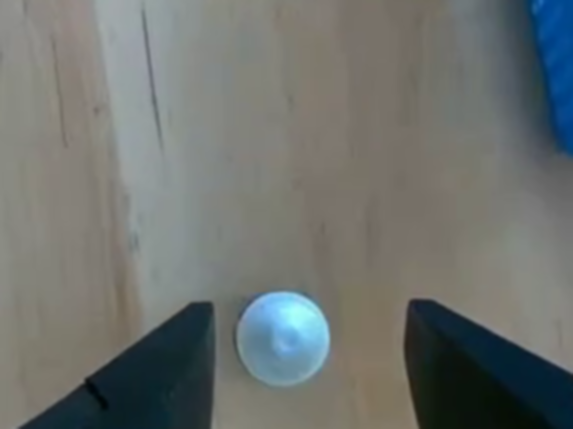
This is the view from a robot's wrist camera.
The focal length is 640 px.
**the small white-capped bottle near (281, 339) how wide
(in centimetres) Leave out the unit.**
1.8

